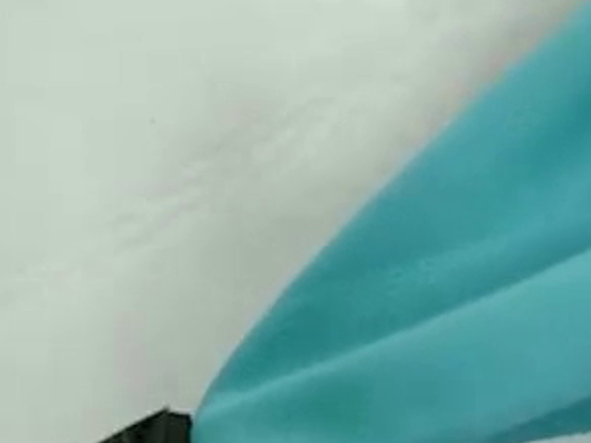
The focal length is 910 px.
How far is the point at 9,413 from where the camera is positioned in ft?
0.881

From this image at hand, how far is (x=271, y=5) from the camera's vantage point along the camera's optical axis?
223 millimetres

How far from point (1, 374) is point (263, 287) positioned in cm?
10.4

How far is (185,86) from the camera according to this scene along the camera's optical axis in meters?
0.238

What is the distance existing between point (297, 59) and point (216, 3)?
3.1 centimetres

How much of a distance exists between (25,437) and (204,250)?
8.7 centimetres

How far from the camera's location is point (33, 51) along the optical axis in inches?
10.82

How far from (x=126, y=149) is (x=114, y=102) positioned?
14 mm

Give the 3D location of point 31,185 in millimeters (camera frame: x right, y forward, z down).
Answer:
(-78, 271, -11)

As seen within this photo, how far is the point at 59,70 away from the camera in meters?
0.267

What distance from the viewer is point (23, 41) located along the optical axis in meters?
0.278

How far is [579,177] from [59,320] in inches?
6.38

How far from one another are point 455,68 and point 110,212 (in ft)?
0.344

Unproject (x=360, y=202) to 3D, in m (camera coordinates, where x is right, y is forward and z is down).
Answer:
(0.014, 0.203, -0.004)

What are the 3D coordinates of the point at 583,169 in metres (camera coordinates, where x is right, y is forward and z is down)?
(0.045, 0.147, -0.008)

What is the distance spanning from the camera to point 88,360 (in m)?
0.250

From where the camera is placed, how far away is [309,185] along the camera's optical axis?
212 millimetres

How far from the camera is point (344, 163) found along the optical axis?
20.7 cm
